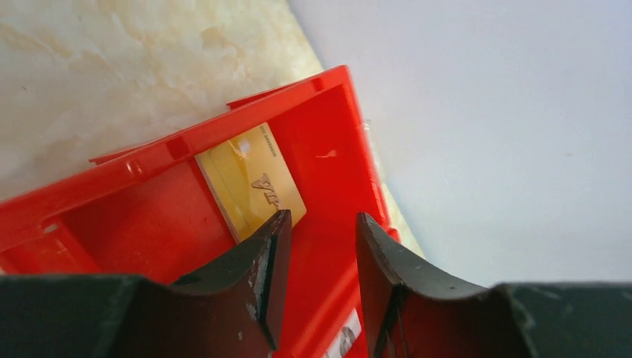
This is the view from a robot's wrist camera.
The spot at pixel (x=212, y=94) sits 22 centimetres from the camera.
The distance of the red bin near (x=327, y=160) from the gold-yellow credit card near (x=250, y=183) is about 6 centimetres.
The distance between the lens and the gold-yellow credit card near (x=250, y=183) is 22 centimetres.
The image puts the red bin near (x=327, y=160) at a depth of 23 centimetres.
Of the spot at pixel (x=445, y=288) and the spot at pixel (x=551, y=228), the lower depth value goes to the spot at pixel (x=445, y=288).
